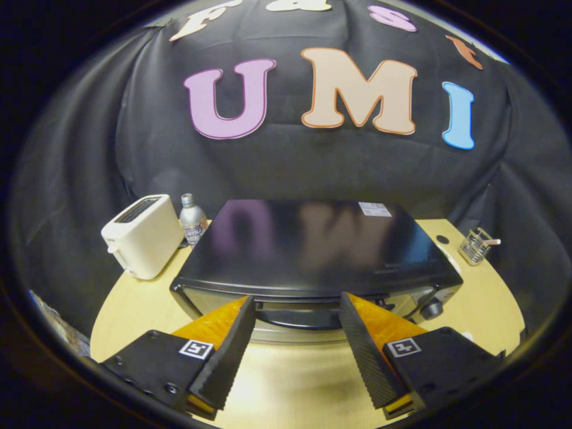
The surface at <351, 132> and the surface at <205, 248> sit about 51.3 centimetres from each other.
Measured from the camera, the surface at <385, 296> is 15.5 centimetres away.
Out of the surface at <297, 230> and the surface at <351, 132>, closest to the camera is the surface at <297, 230>.
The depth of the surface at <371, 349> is 6.5 centimetres.
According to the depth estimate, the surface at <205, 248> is 22.6 centimetres from the camera.
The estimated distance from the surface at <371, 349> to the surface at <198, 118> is 71.3 centimetres.
